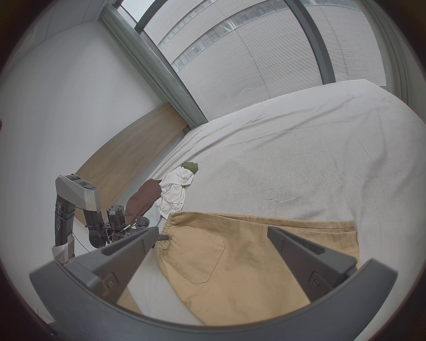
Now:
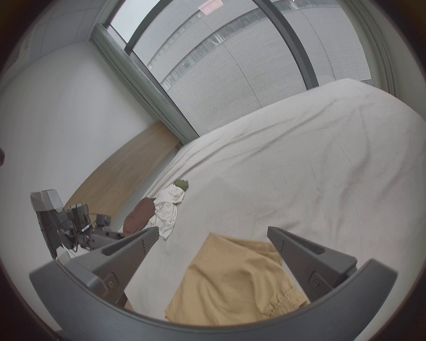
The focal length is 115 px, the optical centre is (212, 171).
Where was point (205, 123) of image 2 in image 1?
[214, 109]
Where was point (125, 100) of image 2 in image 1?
[133, 79]
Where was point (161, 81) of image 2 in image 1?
[170, 63]
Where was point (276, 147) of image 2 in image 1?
[295, 134]
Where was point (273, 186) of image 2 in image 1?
[294, 172]
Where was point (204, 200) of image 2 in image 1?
[217, 183]
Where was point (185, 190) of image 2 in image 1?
[194, 173]
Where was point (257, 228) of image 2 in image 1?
[279, 214]
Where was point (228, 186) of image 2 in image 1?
[244, 170]
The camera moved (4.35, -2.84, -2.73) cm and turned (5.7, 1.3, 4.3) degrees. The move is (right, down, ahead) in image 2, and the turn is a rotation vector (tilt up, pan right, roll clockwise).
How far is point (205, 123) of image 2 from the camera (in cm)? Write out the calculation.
In image 1: (214, 109)
Lens distortion: too large to triangulate
Depth ≈ 131.0 cm
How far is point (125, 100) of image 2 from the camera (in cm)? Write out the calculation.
In image 1: (133, 79)
Lens distortion: too large to triangulate
Depth ≈ 105.7 cm
